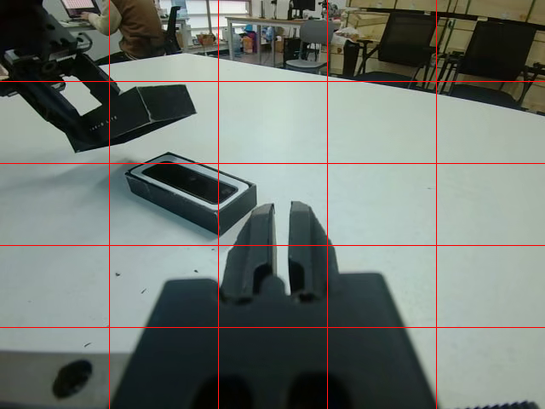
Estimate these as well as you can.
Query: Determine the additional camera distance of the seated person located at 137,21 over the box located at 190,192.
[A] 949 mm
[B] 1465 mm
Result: [B] 1465 mm
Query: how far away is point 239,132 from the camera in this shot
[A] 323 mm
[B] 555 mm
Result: [A] 323 mm
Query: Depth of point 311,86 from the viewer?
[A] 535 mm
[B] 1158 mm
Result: [A] 535 mm
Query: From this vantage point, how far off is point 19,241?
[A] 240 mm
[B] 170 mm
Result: [B] 170 mm
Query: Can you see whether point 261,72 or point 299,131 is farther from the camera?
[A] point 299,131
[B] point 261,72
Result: [B] point 261,72
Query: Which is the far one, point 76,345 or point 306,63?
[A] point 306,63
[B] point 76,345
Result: [A] point 306,63
